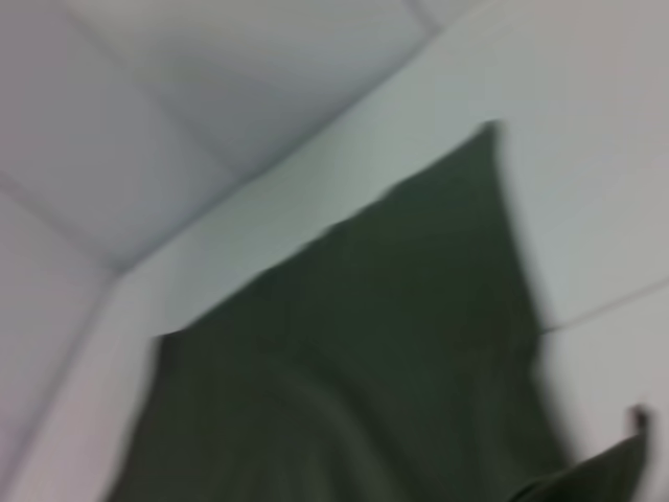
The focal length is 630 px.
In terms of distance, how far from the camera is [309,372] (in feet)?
1.798

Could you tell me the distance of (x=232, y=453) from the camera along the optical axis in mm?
549

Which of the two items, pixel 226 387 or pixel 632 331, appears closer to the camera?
pixel 632 331

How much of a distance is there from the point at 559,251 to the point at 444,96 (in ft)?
1.140

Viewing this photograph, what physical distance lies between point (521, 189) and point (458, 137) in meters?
0.153

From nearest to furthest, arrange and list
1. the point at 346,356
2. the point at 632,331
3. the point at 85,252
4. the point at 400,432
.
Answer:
the point at 632,331 < the point at 400,432 < the point at 346,356 < the point at 85,252

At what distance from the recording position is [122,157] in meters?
1.054

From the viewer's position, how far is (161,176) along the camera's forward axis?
42.17 inches

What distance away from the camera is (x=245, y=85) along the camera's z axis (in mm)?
938

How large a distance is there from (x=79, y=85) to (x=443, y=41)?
54.7cm

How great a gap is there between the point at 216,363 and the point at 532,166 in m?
0.385

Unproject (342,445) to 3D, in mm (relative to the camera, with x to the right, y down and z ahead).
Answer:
(1, 137, 456)

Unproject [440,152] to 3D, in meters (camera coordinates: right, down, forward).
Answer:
(0.103, -0.104, 0.649)

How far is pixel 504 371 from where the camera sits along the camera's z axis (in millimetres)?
393

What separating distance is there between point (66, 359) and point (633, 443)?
1.017 m

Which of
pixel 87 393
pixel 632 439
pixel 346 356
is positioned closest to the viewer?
pixel 632 439

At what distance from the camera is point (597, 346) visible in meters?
0.360

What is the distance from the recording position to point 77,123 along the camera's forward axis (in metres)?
1.019

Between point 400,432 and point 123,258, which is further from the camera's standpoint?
point 123,258

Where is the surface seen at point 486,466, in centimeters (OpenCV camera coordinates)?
(8.0, 11.7, 34.9)

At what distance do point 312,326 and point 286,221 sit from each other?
254mm

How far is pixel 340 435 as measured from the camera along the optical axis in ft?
1.522

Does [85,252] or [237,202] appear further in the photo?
[85,252]
